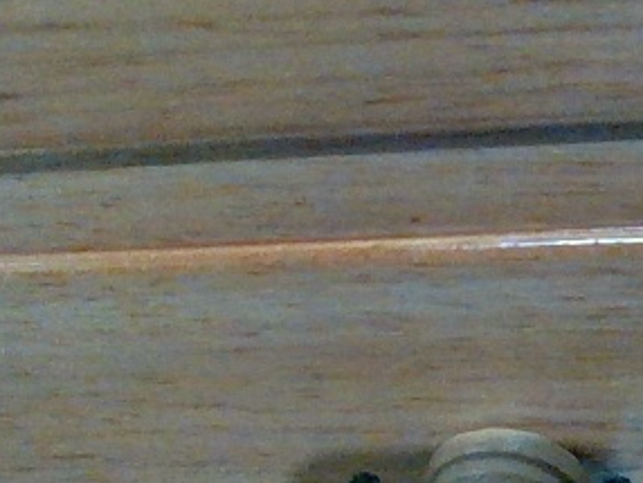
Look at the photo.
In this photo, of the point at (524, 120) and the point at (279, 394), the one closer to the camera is the point at (524, 120).
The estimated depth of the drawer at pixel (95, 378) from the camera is 9.7 cm.
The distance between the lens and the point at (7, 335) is 9.5 cm.
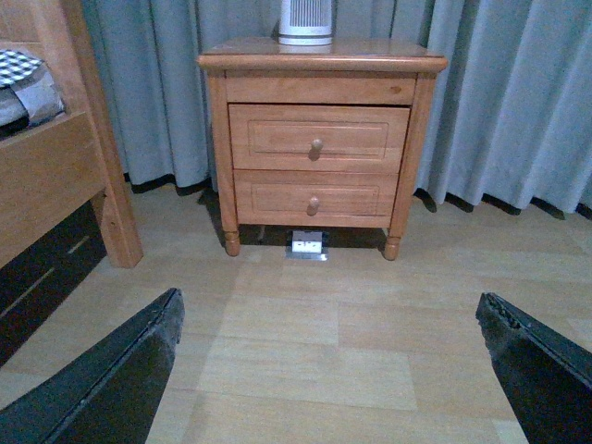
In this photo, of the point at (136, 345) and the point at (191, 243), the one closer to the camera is the point at (136, 345).
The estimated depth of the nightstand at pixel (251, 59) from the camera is 69.3 cm.
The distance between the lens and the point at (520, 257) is 98.5 cm.
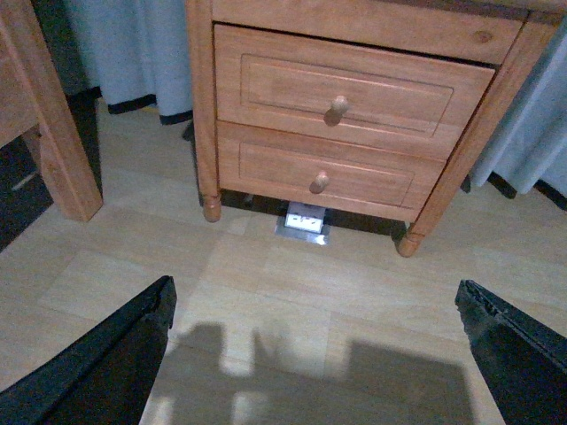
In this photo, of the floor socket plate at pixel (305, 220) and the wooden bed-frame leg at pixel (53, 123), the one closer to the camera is the wooden bed-frame leg.
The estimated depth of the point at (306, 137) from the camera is 56.4 cm.
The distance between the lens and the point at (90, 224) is 73.9 cm.
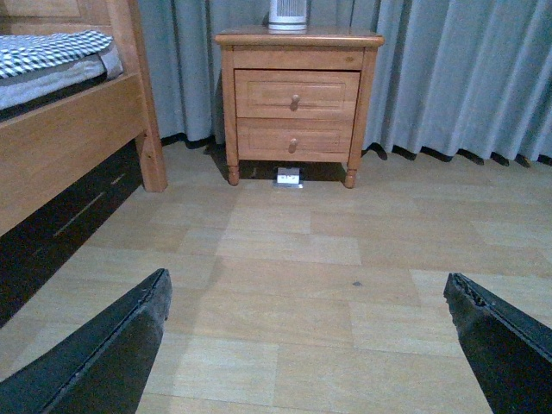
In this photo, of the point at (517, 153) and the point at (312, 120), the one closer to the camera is the point at (312, 120).
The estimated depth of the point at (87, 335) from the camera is 7.1 cm.
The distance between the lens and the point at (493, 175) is 134.4 cm.
